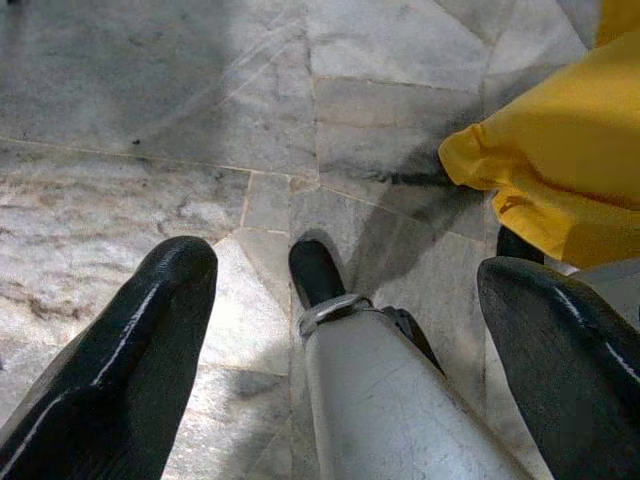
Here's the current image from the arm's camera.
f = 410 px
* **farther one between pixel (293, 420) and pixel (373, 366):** pixel (293, 420)
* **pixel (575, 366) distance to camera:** 68 millimeters
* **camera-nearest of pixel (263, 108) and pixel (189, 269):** pixel (189, 269)
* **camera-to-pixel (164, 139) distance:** 642 millimeters
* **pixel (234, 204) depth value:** 644 millimeters
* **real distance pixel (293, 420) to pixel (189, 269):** 624 millimeters
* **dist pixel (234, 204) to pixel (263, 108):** 160 millimeters
